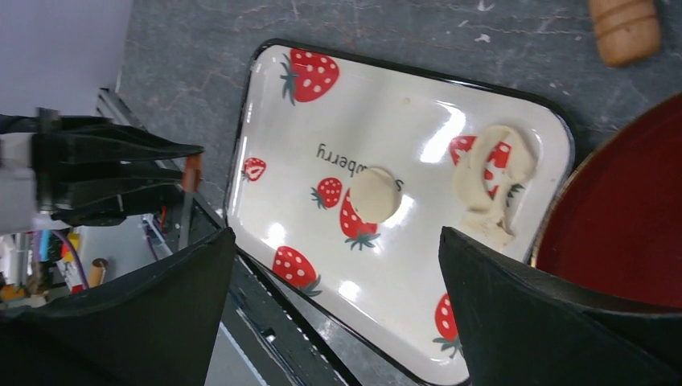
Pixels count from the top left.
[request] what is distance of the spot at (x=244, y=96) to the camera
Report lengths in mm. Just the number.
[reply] 433
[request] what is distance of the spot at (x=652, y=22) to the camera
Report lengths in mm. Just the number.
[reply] 199
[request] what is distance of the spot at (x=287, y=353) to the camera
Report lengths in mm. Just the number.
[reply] 445
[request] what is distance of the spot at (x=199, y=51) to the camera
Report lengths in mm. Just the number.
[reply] 502
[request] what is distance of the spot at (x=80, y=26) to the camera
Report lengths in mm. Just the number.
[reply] 630
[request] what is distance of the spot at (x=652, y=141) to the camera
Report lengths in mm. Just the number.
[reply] 213
